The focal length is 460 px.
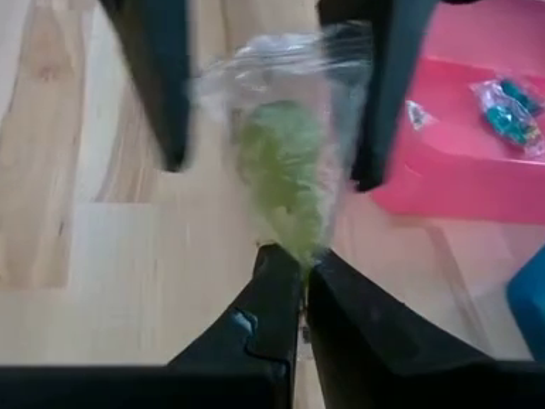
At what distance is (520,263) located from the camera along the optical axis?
11.60 inches

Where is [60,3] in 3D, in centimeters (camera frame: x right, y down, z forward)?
(-15.4, -14.6, 32.8)

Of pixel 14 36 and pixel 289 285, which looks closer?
pixel 289 285

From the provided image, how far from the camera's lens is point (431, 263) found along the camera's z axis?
0.277 meters

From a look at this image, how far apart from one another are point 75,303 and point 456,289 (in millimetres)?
207

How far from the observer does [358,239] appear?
0.274 metres

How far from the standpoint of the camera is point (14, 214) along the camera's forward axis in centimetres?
22.9

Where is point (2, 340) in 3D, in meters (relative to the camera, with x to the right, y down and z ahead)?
(-0.115, 0.058, 0.196)

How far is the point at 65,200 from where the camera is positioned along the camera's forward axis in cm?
24.1

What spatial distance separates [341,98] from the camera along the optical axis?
113 mm

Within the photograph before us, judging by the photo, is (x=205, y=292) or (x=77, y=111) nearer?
(x=205, y=292)

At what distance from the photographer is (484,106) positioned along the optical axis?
36.9 centimetres

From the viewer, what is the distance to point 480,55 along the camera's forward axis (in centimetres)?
40.8

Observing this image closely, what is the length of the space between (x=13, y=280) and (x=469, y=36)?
0.389 m

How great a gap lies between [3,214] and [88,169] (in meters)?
0.049

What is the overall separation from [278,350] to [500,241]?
28.1 cm

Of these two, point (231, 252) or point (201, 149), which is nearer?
point (231, 252)

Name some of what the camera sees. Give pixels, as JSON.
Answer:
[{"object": "green sweet", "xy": [290, 162]}]
